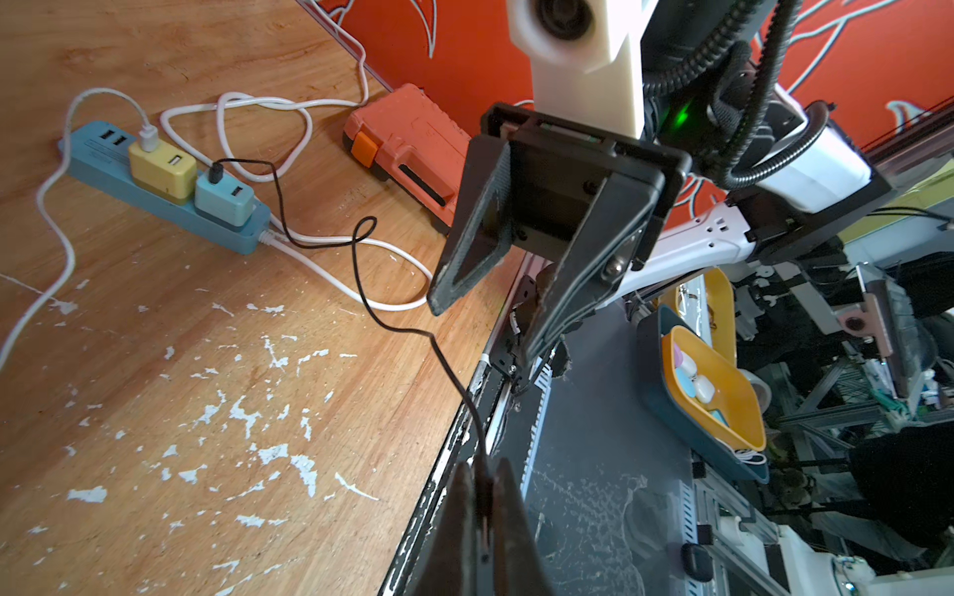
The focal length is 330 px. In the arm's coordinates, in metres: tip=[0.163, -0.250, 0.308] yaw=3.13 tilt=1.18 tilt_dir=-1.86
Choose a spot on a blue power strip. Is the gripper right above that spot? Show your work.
Blue power strip: at (101, 156)
Where the gripper would land: (299, 523)
Error right in the image ≈ -0.248 m
Error up in the image ≈ 0.255 m
Image right, in the arm's axes = (cos(yaw), sin(yaw)) = (cos(3.13), sin(3.13)) = (-1.000, 0.012)
Image up, in the arm's axes = (-sin(yaw), cos(yaw)) = (-0.012, -1.000)
Move = error right × image right + error up × image up = -0.248 × (-1.000, 0.012) + 0.255 × (-0.012, -1.000) = (0.245, -0.258) m
New position = tip + move = (0.163, -0.250) + (0.245, -0.258) = (0.408, -0.508) m
Length of the move = √(0.245² + (-0.258)²) = 0.356 m
Lined up (within 0.02 m)? 0.356 ≥ 0.02, so no
